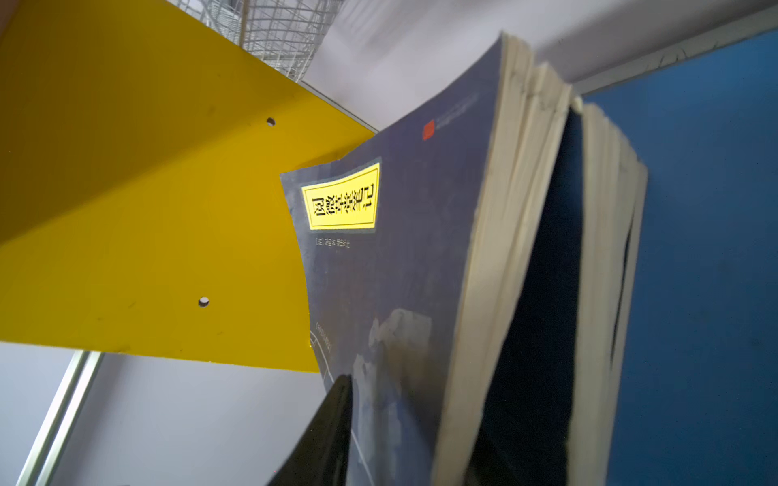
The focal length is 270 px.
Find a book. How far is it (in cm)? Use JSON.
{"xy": [468, 228], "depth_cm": 6.7}
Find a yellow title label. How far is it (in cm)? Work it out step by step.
Pixel: (341, 201)
Edge pixels: (340, 178), (352, 229)
Span in pixels = √((352 − 340)² + (229 − 178)²) = 52 px
Actual span ≈ 3.2 cm
Distance = focal length × actual span / span in pixels = 270 × 3.2 / 52 = 16.6 cm
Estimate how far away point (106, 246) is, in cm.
15.9
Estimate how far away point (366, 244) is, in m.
0.133
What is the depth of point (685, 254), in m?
0.095
